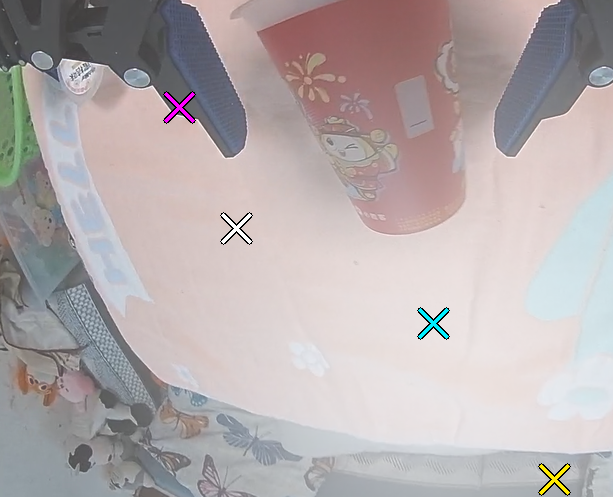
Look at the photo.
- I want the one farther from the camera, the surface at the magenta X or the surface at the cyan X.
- the surface at the cyan X
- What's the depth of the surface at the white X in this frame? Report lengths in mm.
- 273 mm
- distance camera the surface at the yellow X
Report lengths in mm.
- 734 mm
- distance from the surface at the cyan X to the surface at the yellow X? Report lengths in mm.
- 983 mm
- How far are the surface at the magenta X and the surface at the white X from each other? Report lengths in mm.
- 184 mm
